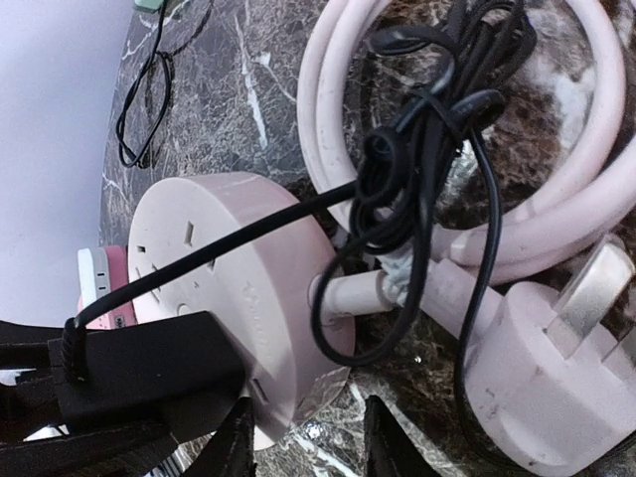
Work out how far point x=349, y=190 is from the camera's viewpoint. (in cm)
Somewhere near 7 centimetres.
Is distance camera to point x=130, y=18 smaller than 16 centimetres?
No
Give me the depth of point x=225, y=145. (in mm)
About 162 millimetres from the camera.
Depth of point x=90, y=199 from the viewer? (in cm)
Its depth is about 45 centimetres.
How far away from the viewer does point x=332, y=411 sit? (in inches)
5 inches.
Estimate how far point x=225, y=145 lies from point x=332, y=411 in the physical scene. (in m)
The distance is about 0.13 metres.
